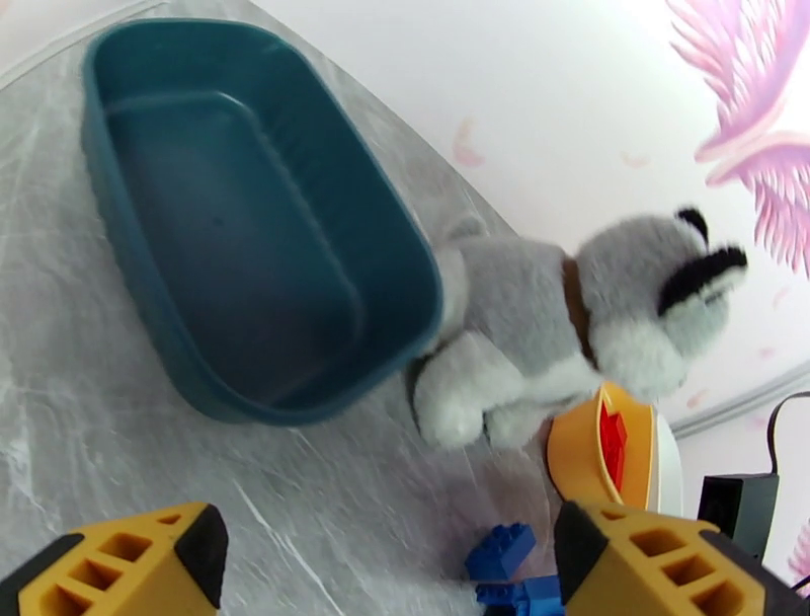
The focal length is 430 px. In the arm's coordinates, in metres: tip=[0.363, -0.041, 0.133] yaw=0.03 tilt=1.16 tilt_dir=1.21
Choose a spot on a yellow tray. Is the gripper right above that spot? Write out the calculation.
Yellow tray: pixel (577, 469)
Where the gripper would land: (221, 523)
Offset right in the image ≈ 0.298 m
Offset up in the image ≈ 0.052 m
Image right, in the arm's axes = (cos(yaw), sin(yaw)) = (cos(0.03), sin(0.03)) = (1.000, 0.030)
Image up, in the arm's axes = (-sin(yaw), cos(yaw)) = (-0.030, 1.000)
Move = offset right × image right + offset up × image up = 0.298 × (1.000, 0.030) + 0.052 × (-0.030, 1.000) = (0.296, 0.061) m
Goal = tip + move = (0.363, -0.041) + (0.296, 0.061) = (0.659, 0.020) m
Distance to move = √(0.296² + 0.061²) = 0.302 m
Lined up (within 0.02 m)? 0.302 ≥ 0.02, so no
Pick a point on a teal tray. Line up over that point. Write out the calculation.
Teal tray: pixel (276, 263)
Where the gripper would land: (221, 523)
Offset right in the image ≈ 0.010 m
Offset up in the image ≈ 0.152 m
Image right, in the arm's axes = (cos(yaw), sin(yaw)) = (cos(0.03), sin(0.03)) = (1.000, 0.030)
Image up, in the arm's axes = (-sin(yaw), cos(yaw)) = (-0.030, 1.000)
Move = offset right × image right + offset up × image up = 0.010 × (1.000, 0.030) + 0.152 × (-0.030, 1.000) = (0.005, 0.152) m
Goal = tip + move = (0.363, -0.041) + (0.005, 0.152) = (0.368, 0.111) m
Distance to move = √(0.005² + 0.152²) = 0.152 m
Lined up already (within 0.02 m)? 0.152 ≥ 0.02, so no
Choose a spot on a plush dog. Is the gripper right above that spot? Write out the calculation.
Plush dog: pixel (541, 323)
Where the gripper would land: (221, 523)
Offset right in the image ≈ 0.127 m
Offset up in the image ≈ 0.111 m
Image right, in the arm's axes = (cos(yaw), sin(yaw)) = (cos(0.03), sin(0.03)) = (1.000, 0.030)
Image up, in the arm's axes = (-sin(yaw), cos(yaw)) = (-0.030, 1.000)
Move = offset right × image right + offset up × image up = 0.127 × (1.000, 0.030) + 0.111 × (-0.030, 1.000) = (0.124, 0.115) m
Goal = tip + move = (0.363, -0.041) + (0.124, 0.115) = (0.487, 0.074) m
Distance to move = √(0.124² + 0.115²) = 0.169 m
Lined up (within 0.02 m)? 0.169 ≥ 0.02, so no
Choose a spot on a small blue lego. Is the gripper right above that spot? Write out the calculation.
Small blue lego: pixel (501, 552)
Where the gripper would land: (221, 523)
Offset right in the image ≈ 0.182 m
Offset up in the image ≈ -0.014 m
Image right, in the arm's axes = (cos(yaw), sin(yaw)) = (cos(0.03), sin(0.03)) = (1.000, 0.030)
Image up, in the arm's axes = (-sin(yaw), cos(yaw)) = (-0.030, 1.000)
Move = offset right × image right + offset up × image up = 0.182 × (1.000, 0.030) + (-0.014) × (-0.030, 1.000) = (0.182, -0.009) m
Goal = tip + move = (0.363, -0.041) + (0.182, -0.009) = (0.545, -0.050) m
Distance to move = √(0.182² + (-0.009)²) = 0.182 m
Lined up (within 0.02 m)? 0.182 ≥ 0.02, so no
